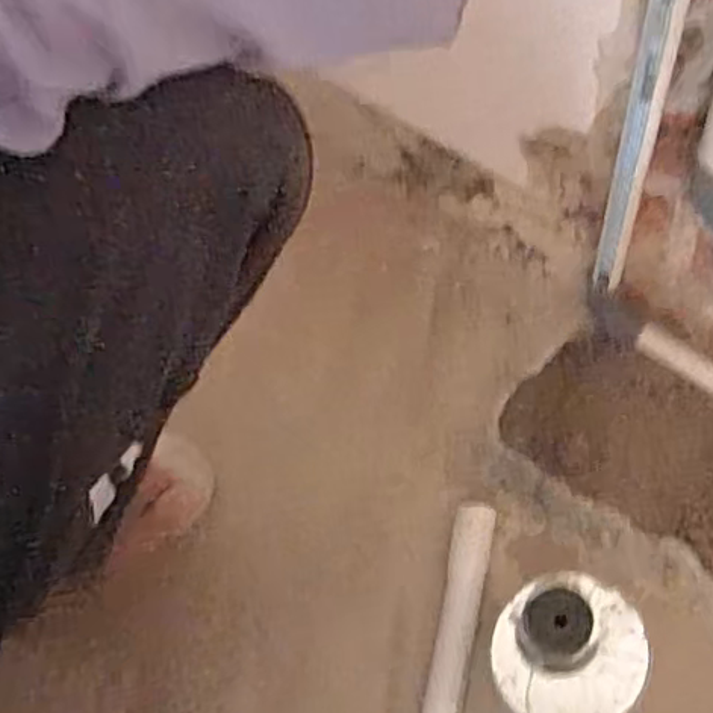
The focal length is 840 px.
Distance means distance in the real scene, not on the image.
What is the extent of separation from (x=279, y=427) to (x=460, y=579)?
0.645ft

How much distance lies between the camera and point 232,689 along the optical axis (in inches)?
23.72

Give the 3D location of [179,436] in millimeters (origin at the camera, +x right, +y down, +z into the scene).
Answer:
(-130, 64, 688)

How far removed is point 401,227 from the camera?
776 millimetres

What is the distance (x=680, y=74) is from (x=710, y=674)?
0.427 m

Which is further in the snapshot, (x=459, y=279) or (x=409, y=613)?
(x=459, y=279)

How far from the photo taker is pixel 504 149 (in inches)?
25.04

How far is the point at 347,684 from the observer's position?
0.597 m

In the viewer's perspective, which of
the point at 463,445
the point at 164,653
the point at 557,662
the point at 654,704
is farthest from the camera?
the point at 463,445

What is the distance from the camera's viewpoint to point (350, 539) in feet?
2.141

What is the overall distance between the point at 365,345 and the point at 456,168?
17.7cm

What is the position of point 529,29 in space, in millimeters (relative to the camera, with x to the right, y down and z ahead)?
(114, -210, 549)

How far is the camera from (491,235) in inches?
29.70

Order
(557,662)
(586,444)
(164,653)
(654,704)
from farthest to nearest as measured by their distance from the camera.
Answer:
(586,444), (164,653), (654,704), (557,662)

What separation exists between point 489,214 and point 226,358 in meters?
0.258

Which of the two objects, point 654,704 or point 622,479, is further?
point 622,479

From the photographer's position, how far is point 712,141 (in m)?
0.499

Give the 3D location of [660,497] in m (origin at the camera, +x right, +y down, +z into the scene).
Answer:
(0.276, 0.128, 0.724)

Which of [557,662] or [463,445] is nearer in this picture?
[557,662]

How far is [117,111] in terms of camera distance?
33.0 cm

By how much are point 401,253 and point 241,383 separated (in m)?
0.183

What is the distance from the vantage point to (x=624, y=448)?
29.25 inches

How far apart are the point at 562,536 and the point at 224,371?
1.012 feet
